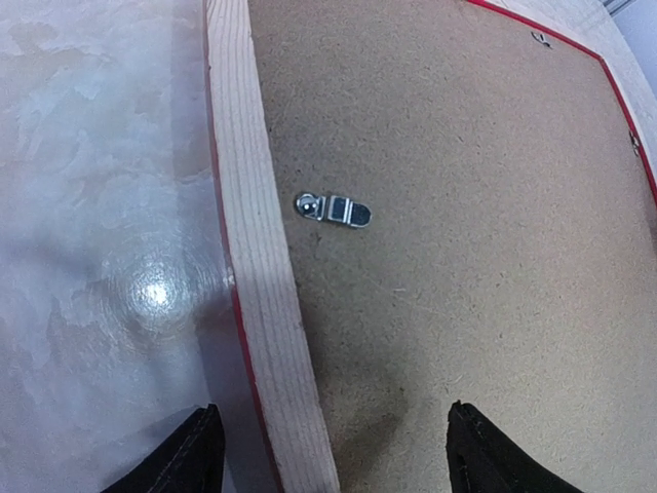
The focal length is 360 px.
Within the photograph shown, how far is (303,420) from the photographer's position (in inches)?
3.60

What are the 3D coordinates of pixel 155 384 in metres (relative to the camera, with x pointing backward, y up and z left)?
(-0.094, -0.041, 0.052)

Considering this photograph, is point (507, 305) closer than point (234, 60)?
No

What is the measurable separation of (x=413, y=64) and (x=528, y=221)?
0.292 ft

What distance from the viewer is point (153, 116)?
4.32 inches

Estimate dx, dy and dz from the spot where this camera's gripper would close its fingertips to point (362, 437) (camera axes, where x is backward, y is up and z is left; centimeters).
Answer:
(-1.1, -1.0, -0.9)

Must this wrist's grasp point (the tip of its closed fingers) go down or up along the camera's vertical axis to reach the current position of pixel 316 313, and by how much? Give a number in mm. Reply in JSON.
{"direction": "up", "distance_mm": 31}

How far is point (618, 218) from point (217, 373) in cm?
24.3

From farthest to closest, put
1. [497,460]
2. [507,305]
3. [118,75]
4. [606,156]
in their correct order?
[606,156] → [507,305] → [118,75] → [497,460]

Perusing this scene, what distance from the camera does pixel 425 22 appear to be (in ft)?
0.526

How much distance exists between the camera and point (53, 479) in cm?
7.4

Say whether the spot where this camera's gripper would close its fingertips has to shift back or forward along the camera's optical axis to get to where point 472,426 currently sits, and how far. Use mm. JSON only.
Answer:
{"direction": "back", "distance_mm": 17}

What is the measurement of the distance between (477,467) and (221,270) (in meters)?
0.091

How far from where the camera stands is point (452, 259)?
13.0cm

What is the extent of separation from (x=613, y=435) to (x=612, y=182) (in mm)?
162

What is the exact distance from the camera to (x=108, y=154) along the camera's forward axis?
0.102 metres

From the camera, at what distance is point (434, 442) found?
0.113 m

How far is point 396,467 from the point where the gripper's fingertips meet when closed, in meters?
0.035

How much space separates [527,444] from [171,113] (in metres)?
0.193

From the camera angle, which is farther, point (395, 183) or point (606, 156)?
point (606, 156)

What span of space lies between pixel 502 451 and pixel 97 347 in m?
0.111

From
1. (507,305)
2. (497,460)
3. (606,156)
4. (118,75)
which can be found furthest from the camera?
(606,156)

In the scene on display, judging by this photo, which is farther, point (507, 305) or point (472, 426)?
point (507, 305)

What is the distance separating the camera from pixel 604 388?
149 millimetres

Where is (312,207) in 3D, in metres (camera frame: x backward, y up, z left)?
(-0.116, 0.013, 0.005)

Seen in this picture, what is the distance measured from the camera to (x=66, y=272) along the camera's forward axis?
0.298ft

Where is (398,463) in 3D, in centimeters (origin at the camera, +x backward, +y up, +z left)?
(-10.7, -7.4, -2.4)
